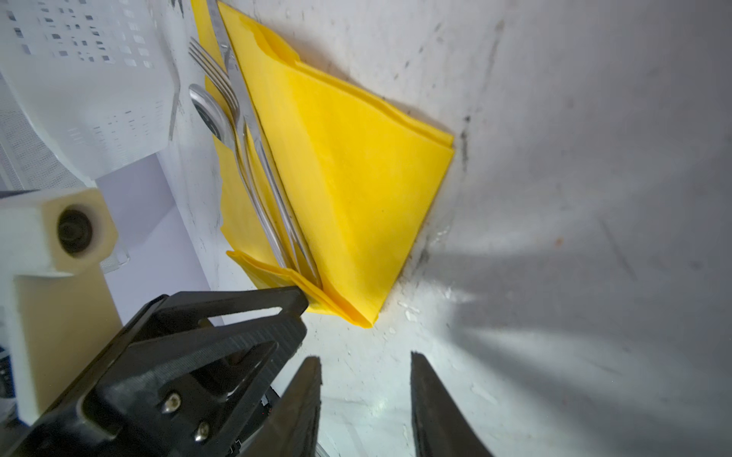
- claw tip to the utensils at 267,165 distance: 4.6 inches
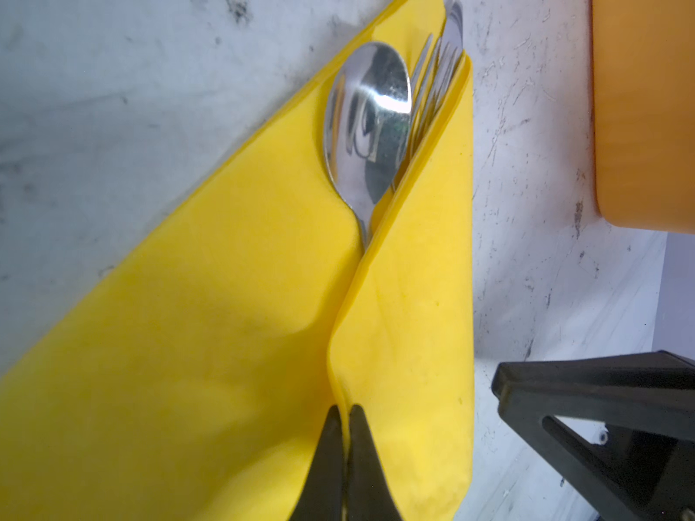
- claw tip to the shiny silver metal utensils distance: 3.5 inches
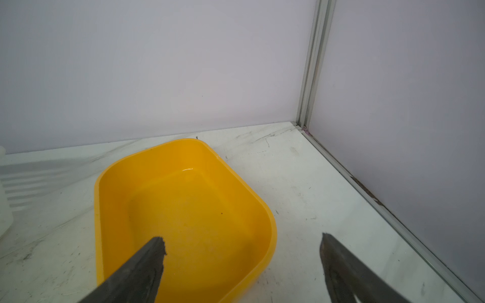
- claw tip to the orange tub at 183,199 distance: 8.3 inches
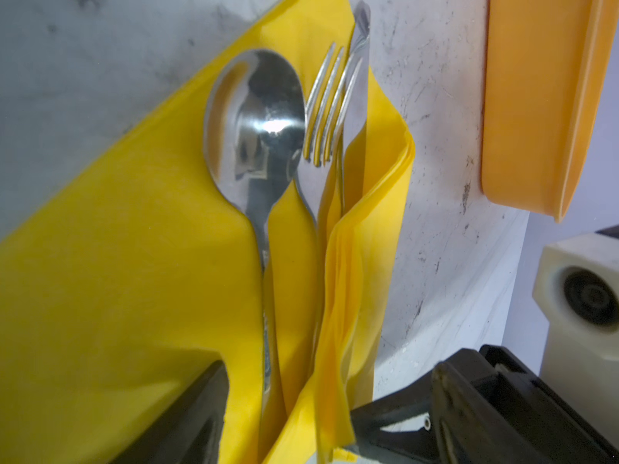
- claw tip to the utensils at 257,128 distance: 3.3 inches
